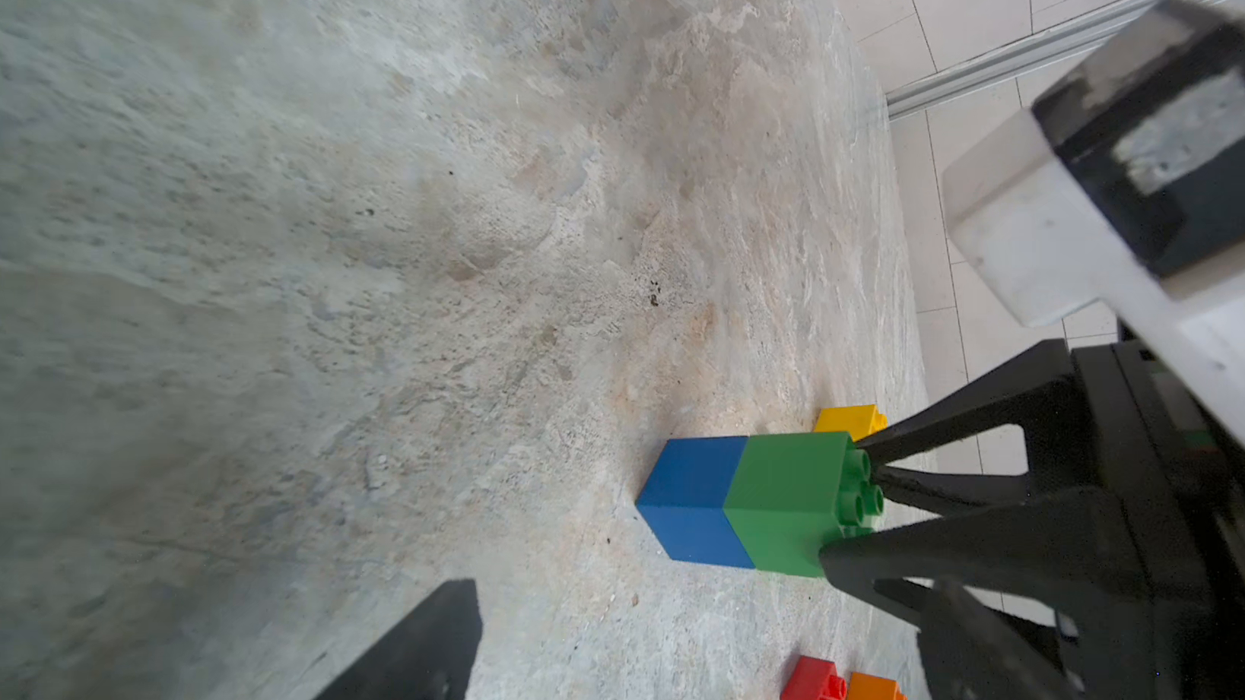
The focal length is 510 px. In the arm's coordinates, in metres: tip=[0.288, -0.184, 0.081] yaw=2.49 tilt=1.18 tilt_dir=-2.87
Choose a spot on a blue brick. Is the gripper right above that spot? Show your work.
Blue brick: pixel (681, 500)
Where the gripper would land: (479, 573)
Gap right in the picture ≈ 0.062 m
Gap up in the picture ≈ 0.017 m
Picture right, in the arm's axes = (cos(yaw), sin(yaw)) = (cos(2.49), sin(2.49)) = (-0.795, 0.606)
Picture up, in the arm's axes = (-sin(yaw), cos(yaw)) = (-0.606, -0.795)
Move = gap right × picture right + gap up × picture up = 0.062 × (-0.795, 0.606) + 0.017 × (-0.606, -0.795) = (-0.060, 0.024) m
New position = tip + move = (0.288, -0.184) + (-0.060, 0.024) = (0.228, -0.160) m
Length of the move = √((-0.060)² + 0.024²) = 0.065 m
Lined up (within 0.02 m)? 0.065 ≥ 0.02, so no
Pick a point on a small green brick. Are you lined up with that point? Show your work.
Small green brick: pixel (803, 500)
Where the gripper would land: (479, 573)
Gap right in the picture ≈ 0.069 m
Gap up in the picture ≈ 0.017 m
Picture right, in the arm's axes = (cos(yaw), sin(yaw)) = (cos(2.49), sin(2.49)) = (-0.795, 0.606)
Picture up, in the arm's axes = (-sin(yaw), cos(yaw)) = (-0.606, -0.795)
Move = gap right × picture right + gap up × picture up = 0.069 × (-0.795, 0.606) + 0.017 × (-0.606, -0.795) = (-0.065, 0.028) m
New position = tip + move = (0.288, -0.184) + (-0.065, 0.028) = (0.223, -0.156) m
Length of the move = √((-0.065)² + 0.028²) = 0.071 m
Lined up (within 0.02 m)? 0.071 ≥ 0.02, so no
